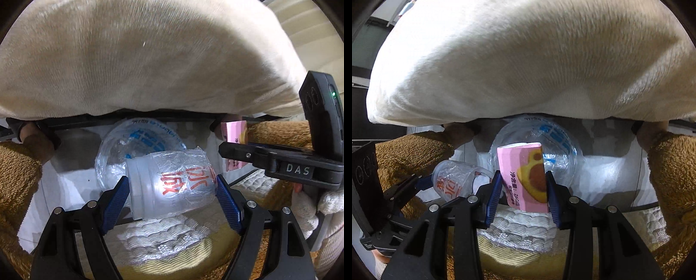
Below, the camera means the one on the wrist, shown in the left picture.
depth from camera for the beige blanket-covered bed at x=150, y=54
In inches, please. Approx. 3.2 in.
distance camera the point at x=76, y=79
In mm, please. Approx. 77 mm.
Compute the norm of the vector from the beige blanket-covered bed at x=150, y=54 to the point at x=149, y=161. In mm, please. Approx. 84 mm.
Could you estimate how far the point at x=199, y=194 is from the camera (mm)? Approx. 101 mm.
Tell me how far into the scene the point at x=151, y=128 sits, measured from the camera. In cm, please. Approx. 39.3 cm.
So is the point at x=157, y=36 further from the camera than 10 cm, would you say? No.
